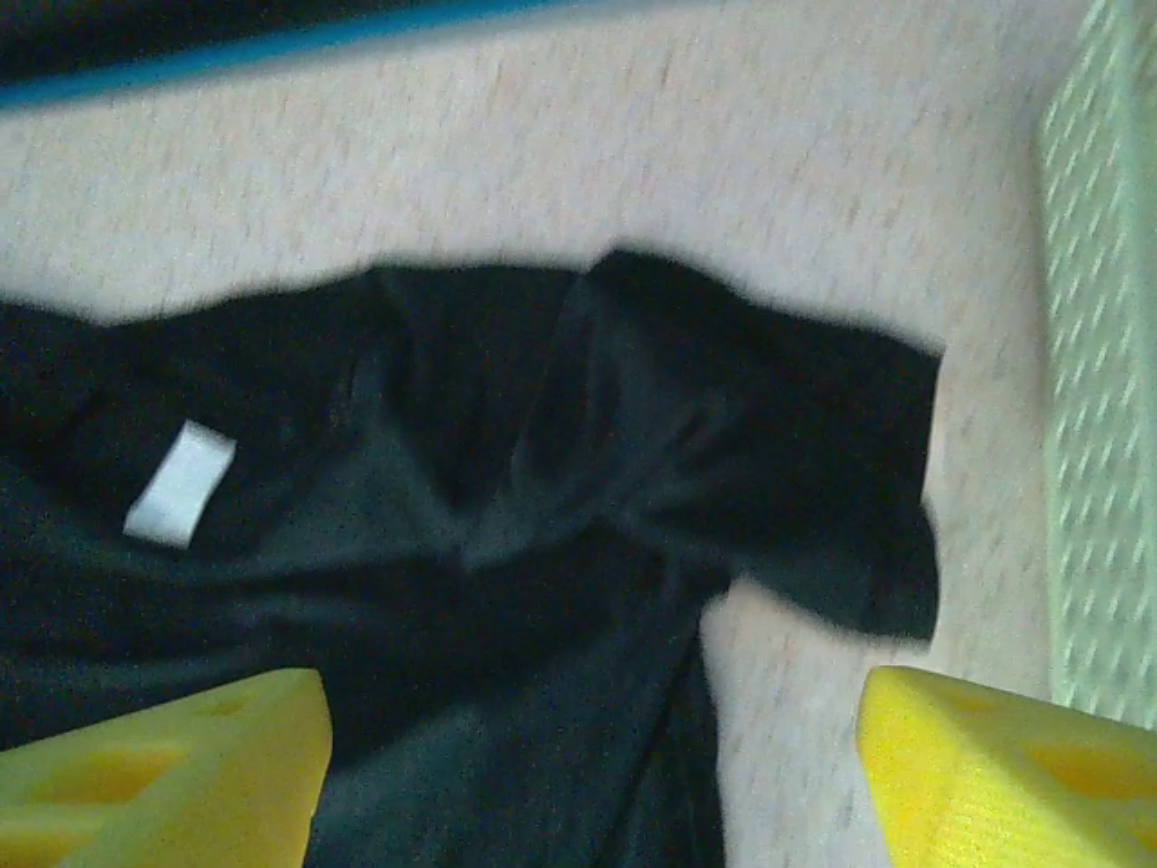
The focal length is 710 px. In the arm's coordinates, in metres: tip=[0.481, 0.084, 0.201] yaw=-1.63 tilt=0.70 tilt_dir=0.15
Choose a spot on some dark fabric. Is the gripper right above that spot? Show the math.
Dark fabric: pixel (496, 487)
Where the gripper would land: (674, 639)
Gap right in the picture ≈ -0.061 m
Gap up in the picture ≈ 0.055 m
Picture right, in the arm's axes = (cos(yaw), sin(yaw)) = (cos(-1.63), sin(-1.63)) = (-0.059, -0.998)
Picture up, in the arm's axes = (-sin(yaw), cos(yaw)) = (0.998, -0.059)
Move = gap right * picture right + gap up * picture up = -0.061 * (-0.059, -0.998) + 0.055 * (0.998, -0.059) = (0.058, 0.058) m
New position = tip + move = (0.481, 0.084) + (0.058, 0.058) = (0.539, 0.142) m
Length of the move = sqrt(0.058^2 + 0.058^2) = 0.082 m
Lined up (within 0.02 m)? 0.082 >= 0.02, so no
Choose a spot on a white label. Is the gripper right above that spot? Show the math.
White label: pixel (167, 510)
Where the gripper would land: (674, 639)
Gap right in the picture ≈ -0.222 m
Gap up in the picture ≈ 0.054 m
Picture right, in the arm's axes = (cos(yaw), sin(yaw)) = (cos(-1.63), sin(-1.63)) = (-0.059, -0.998)
Picture up, in the arm's axes = (-sin(yaw), cos(yaw)) = (0.998, -0.059)
Move = gap right * picture right + gap up * picture up = -0.222 * (-0.059, -0.998) + 0.054 * (0.998, -0.059) = (0.067, 0.218) m
New position = tip + move = (0.481, 0.084) + (0.067, 0.218) = (0.548, 0.302) m
Length of the move = sqrt(0.067^2 + 0.218^2) = 0.228 m
Lined up (within 0.02 m)? 0.228 >= 0.02, so no
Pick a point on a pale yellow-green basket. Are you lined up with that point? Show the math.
Pale yellow-green basket: pixel (1098, 145)
Where the gripper would land: (674, 639)
Gap right in the picture ≈ 0.140 m
Gap up in the picture ≈ 0.151 m
Picture right, in the arm's axes = (cos(yaw), sin(yaw)) = (cos(-1.63), sin(-1.63)) = (-0.059, -0.998)
Picture up, in the arm's axes = (-sin(yaw), cos(yaw)) = (0.998, -0.059)
Move = gap right * picture right + gap up * picture up = 0.140 * (-0.059, -0.998) + 0.151 * (0.998, -0.059) = (0.142, -0.149) m
New position = tip + move = (0.481, 0.084) + (0.142, -0.149) = (0.623, -0.065) m
Length of the move = sqrt(0.142^2 + (-0.149)^2) = 0.206 m
Lined up (within 0.02 m)? 0.206 >= 0.02, so no
